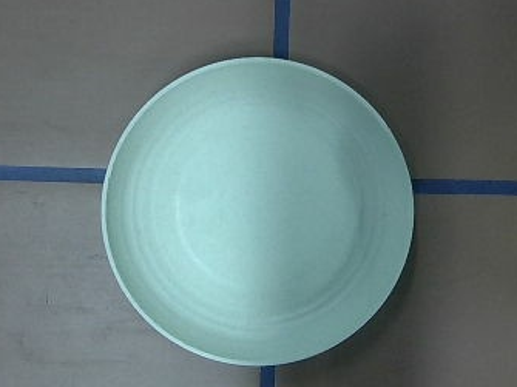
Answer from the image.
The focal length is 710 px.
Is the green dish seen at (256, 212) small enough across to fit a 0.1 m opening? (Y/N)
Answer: N
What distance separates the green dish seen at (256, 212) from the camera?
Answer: approximately 48.4 cm
